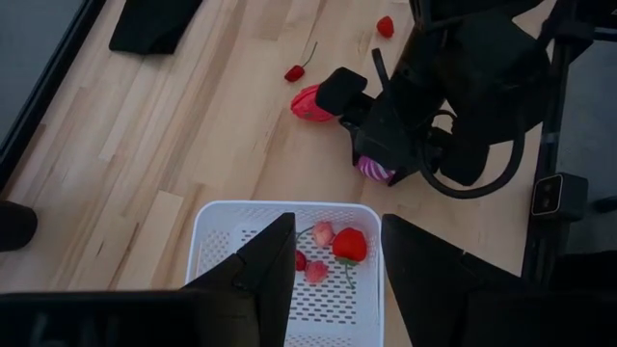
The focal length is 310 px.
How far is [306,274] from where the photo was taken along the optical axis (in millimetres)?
371

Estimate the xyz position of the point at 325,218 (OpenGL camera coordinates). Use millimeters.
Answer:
(16, -47, -350)

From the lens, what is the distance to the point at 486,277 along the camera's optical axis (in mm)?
63

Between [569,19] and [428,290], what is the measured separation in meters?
0.538

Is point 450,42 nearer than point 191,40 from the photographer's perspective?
Yes

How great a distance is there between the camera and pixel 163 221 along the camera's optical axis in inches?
16.76

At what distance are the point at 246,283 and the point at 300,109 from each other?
36.6cm

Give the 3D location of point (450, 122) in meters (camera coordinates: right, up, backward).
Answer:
(0.184, 0.071, -0.408)

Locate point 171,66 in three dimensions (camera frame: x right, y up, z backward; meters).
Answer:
(-0.223, 0.177, -0.497)

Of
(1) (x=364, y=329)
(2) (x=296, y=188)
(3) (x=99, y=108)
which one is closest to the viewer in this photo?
(1) (x=364, y=329)

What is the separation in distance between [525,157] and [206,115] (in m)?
0.435

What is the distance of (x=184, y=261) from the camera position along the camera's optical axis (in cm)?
40.6

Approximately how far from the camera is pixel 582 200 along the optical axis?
316mm

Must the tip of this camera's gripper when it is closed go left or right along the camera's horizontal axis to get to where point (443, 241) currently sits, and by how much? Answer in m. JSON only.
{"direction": "right", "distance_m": 0.025}

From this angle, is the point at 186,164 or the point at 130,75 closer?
the point at 186,164

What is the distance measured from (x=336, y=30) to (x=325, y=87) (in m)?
0.187

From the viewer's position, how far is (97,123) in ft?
1.589

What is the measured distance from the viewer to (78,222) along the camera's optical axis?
0.442m

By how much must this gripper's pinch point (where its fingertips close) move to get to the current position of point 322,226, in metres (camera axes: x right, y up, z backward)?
(0.004, -0.038, -0.252)

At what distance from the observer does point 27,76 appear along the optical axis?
0.506 metres

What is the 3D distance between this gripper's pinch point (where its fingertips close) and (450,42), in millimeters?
185

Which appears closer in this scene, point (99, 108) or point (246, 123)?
point (246, 123)

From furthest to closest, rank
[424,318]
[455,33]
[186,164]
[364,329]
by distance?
1. [186,164]
2. [364,329]
3. [455,33]
4. [424,318]

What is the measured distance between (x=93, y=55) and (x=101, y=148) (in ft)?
0.586

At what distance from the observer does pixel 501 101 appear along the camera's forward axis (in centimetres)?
20.3

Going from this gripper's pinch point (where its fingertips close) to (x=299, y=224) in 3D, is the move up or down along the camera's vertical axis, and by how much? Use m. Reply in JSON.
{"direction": "down", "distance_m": 0.038}

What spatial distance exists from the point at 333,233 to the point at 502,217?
0.671 feet
